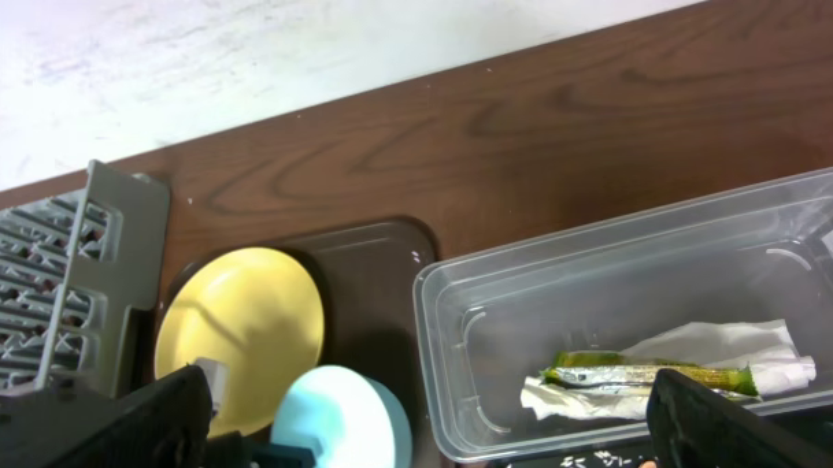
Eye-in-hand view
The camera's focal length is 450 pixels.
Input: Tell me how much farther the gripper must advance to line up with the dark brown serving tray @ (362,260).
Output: 33.1 cm
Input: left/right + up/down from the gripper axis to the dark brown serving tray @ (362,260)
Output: left by 6.4 cm; down by 13.1 cm
